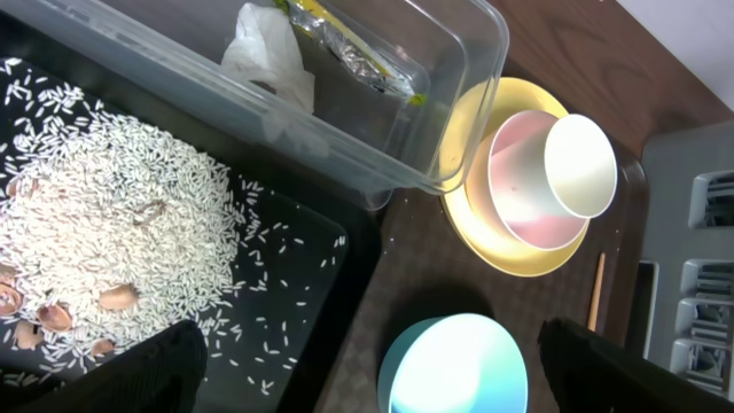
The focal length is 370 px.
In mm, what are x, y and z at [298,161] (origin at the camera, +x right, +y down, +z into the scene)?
(-50, -33, 262)

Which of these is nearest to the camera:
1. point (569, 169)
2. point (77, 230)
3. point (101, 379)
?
point (101, 379)

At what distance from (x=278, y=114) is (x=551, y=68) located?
1.131ft

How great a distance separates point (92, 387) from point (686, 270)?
485mm

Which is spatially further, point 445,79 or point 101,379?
point 445,79

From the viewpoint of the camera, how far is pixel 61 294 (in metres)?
0.216

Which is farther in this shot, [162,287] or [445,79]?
[445,79]

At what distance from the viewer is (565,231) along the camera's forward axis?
302 millimetres

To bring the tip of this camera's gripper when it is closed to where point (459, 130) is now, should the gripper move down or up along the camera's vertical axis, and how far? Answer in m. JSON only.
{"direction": "up", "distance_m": 0.083}

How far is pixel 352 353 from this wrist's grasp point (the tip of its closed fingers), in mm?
203

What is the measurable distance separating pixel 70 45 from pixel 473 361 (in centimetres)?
35.1

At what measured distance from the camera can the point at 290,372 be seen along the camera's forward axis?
0.866 ft

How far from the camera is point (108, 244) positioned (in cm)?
22.8

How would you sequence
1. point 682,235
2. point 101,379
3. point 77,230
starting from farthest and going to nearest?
point 682,235 > point 77,230 > point 101,379

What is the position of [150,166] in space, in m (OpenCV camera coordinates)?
(-0.143, -0.027, 0.242)

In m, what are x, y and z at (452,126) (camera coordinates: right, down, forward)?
(0.055, -0.054, 0.248)

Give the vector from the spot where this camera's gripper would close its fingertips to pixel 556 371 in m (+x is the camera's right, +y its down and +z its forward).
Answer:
(0.046, 0.006, -0.006)

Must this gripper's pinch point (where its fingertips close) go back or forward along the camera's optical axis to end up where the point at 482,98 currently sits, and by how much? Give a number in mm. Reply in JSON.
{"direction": "forward", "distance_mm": 137}

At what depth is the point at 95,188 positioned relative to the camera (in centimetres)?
22.8

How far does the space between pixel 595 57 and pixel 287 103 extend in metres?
0.421

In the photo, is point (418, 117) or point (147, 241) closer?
point (147, 241)

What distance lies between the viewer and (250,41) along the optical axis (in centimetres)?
25.1

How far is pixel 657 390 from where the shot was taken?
0.059 metres

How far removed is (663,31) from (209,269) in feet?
1.995

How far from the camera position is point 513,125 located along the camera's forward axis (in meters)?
0.299

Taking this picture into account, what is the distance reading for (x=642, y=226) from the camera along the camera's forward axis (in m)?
0.424

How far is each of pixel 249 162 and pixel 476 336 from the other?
22.2cm
